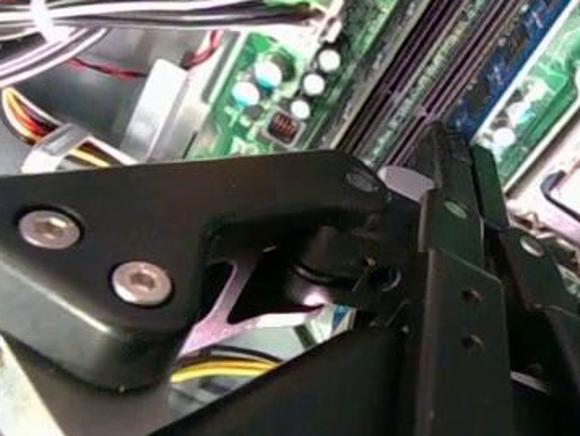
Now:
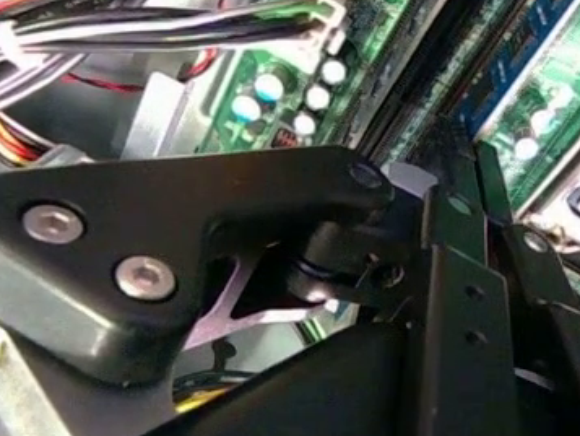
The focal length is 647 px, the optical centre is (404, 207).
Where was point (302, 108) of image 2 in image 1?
[299, 94]
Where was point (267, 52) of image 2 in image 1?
[269, 38]
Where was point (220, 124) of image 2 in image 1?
[219, 109]
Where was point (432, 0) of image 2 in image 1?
out of view
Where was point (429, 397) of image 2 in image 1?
on the gripper
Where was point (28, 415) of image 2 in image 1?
on the gripper
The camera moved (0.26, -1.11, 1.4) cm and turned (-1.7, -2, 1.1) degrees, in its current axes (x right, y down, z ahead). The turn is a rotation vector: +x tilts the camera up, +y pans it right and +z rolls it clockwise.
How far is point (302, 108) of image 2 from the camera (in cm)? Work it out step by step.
In image 1: (299, 94)
Lens distortion: small
Without the rotation = (299, 94) rotated by (1.7, 2, -1.1) degrees = (319, 77)
Parallax in y = 77 − 108 = -31 px
Pixels from centre = 77 − 207 = -130 px
Depth = (focal length × move down − pixels from centre × move ahead) / parallax = (647 × (-1.11) − (-130) × 1.4) / (-31) = (-718.17 − (-182)) / (-31) = -536.17 / (-31) = 17.3 cm
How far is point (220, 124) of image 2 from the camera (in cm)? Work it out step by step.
In image 1: (219, 109)
Lens distortion: small
Without the rotation = (219, 109) rotated by (1.7, 2, -1.1) degrees = (240, 94)
Parallax in y = 94 − 124 = -30 px
Pixels from centre = 94 − 207 = -113 px
Depth = (focal length × move down − pixels from centre × move ahead) / parallax = (647 × (-1.11) − (-113) × 1.4) / (-30) = (-718.17 − (-158.2)) / (-30) = -559.97 / (-30) = 18.7 cm
